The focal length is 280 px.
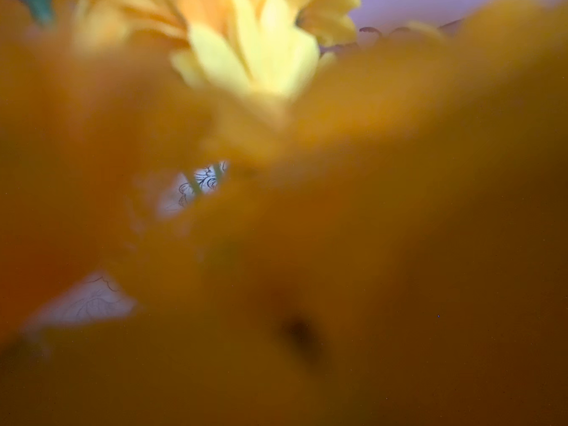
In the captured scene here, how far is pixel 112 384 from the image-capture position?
0.046m

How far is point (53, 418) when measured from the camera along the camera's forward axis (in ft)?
0.256

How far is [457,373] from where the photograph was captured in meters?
0.042

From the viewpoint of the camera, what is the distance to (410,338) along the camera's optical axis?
46mm

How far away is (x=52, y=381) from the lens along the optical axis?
0.045 metres

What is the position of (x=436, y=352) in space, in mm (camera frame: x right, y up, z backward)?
(22, -19, -45)

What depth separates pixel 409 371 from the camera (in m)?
0.045

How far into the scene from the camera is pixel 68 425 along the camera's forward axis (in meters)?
0.078

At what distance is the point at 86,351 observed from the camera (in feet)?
0.155

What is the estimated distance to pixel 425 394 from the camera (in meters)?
0.044
